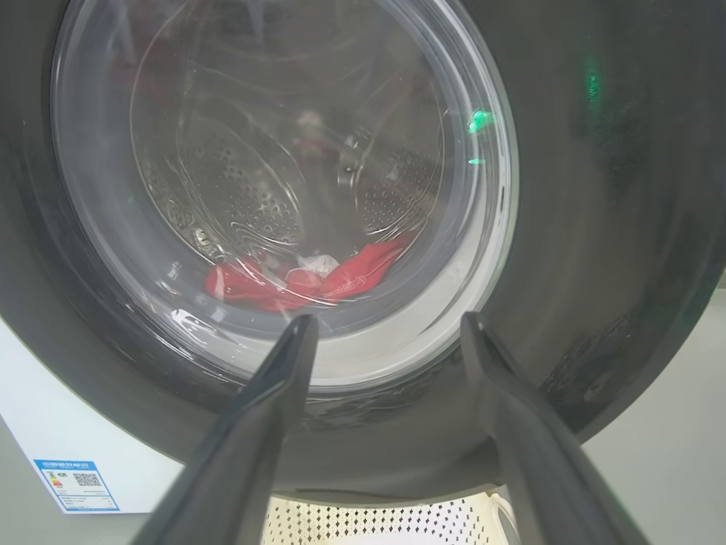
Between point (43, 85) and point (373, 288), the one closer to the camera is point (43, 85).
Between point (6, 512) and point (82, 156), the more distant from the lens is point (6, 512).
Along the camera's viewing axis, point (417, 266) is 36.2cm out.
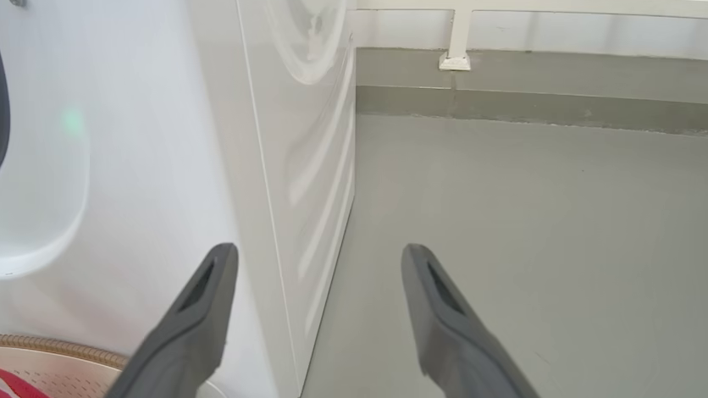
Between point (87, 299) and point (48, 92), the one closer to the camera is point (48, 92).
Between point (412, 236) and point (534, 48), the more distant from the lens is point (534, 48).
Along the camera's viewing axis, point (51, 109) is 23.2cm out.
